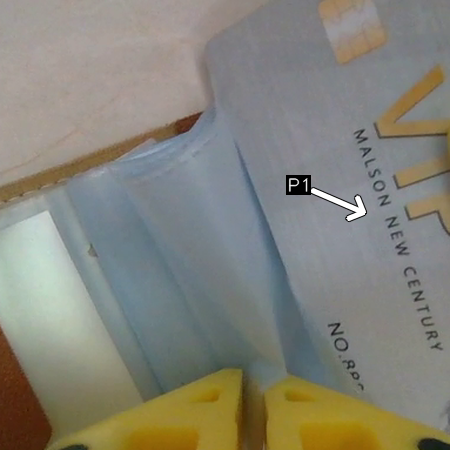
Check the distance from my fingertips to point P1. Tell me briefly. 4.4 cm in a straight line.
